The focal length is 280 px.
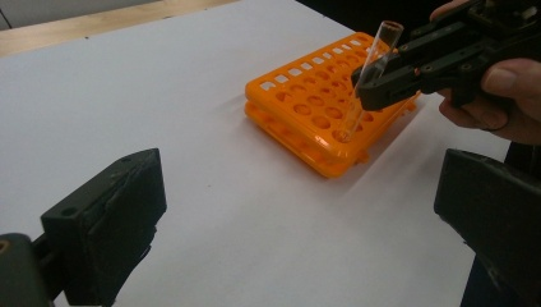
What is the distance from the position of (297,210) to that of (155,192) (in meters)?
0.18

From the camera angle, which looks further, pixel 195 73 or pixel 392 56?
pixel 195 73

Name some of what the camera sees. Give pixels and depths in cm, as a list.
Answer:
- orange rack (306, 109): 26.8 cm
- tube (375, 58): 19.8 cm

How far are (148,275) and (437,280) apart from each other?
0.22 metres

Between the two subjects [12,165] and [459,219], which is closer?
[459,219]

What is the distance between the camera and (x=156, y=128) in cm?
28.1

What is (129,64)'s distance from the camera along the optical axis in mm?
343

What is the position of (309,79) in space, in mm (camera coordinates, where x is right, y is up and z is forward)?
(43, 81, 304)

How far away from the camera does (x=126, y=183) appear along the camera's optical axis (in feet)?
0.23

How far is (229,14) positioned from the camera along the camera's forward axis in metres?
0.48

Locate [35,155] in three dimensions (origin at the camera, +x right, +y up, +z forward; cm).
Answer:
(-20.3, -0.1, 23.7)

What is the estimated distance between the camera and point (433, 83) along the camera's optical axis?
0.631ft

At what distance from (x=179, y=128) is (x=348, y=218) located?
0.19m

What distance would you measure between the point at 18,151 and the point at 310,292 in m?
0.27

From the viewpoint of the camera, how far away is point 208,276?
19.7cm

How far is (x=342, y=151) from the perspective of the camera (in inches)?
9.27

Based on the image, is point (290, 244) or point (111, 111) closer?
point (290, 244)

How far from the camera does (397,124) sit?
352 millimetres
